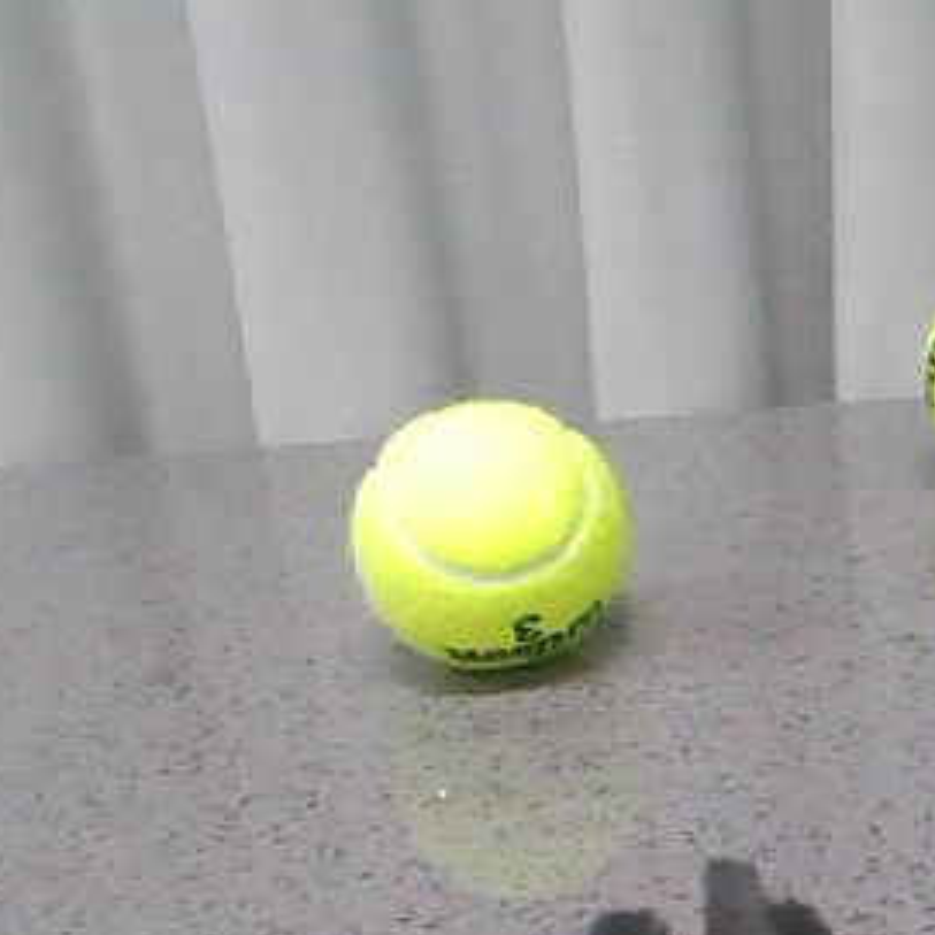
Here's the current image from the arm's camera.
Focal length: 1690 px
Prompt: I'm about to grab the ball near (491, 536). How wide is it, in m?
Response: 0.068 m.

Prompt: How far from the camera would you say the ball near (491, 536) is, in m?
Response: 0.396 m.

